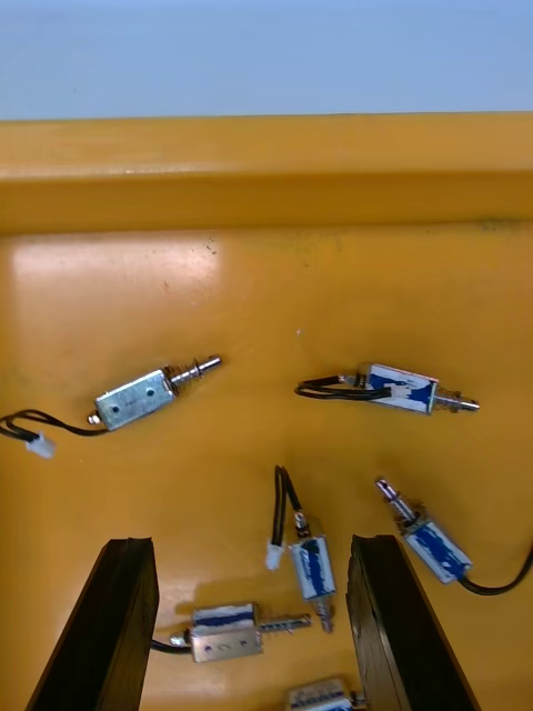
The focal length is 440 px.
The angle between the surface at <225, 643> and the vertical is 87°.
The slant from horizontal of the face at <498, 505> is 1°.
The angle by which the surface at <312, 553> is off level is 5°.
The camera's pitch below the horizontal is 83°.
